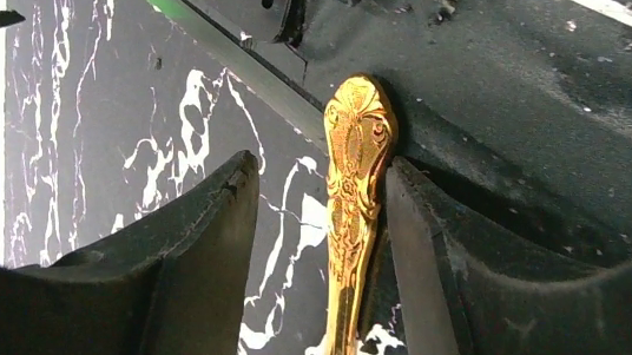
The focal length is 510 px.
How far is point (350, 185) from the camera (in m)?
0.150
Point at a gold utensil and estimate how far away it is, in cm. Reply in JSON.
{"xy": [359, 157], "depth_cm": 14.7}
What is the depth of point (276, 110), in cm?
17.9
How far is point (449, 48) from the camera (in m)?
0.131
